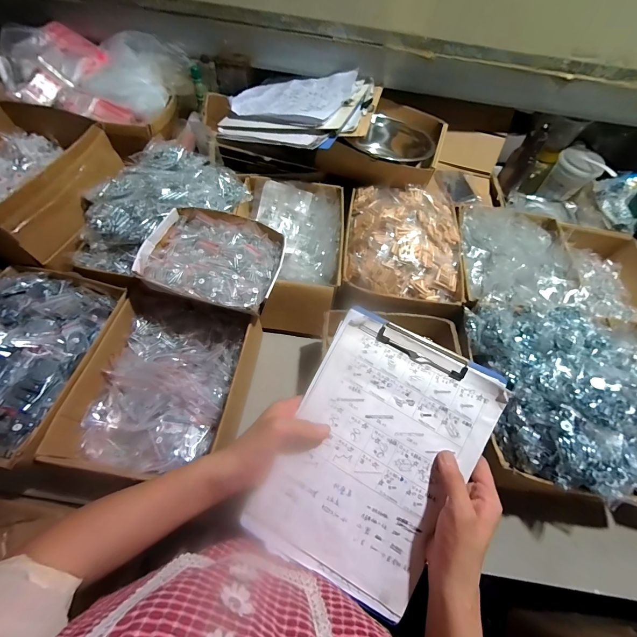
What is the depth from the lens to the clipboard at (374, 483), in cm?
36.4
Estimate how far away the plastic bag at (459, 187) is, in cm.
80.4
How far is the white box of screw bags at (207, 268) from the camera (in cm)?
56.8
